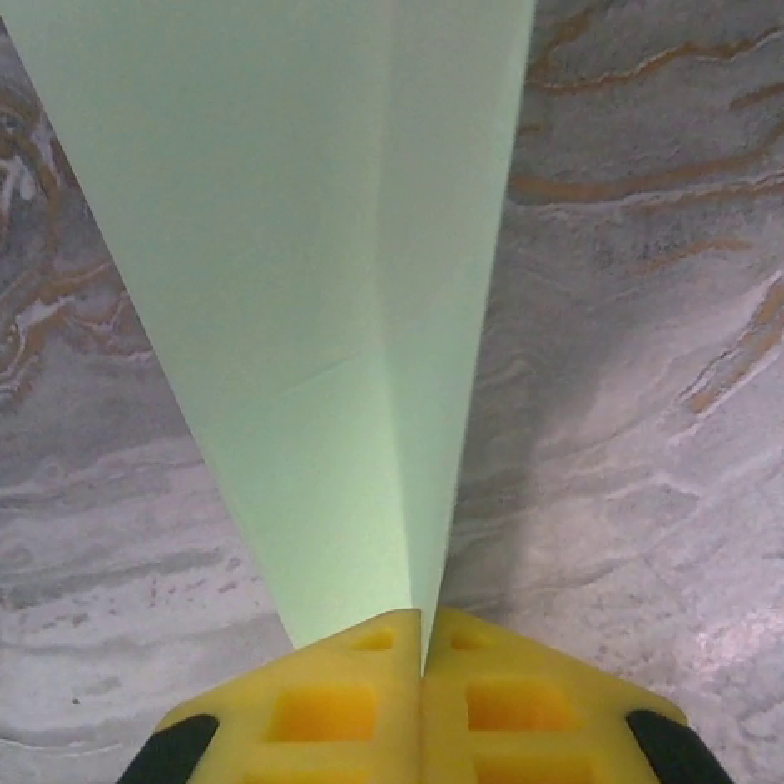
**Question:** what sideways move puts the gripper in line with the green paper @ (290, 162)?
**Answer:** left by 2.0 centimeters

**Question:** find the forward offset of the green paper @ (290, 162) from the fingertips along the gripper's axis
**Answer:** 4.1 centimeters

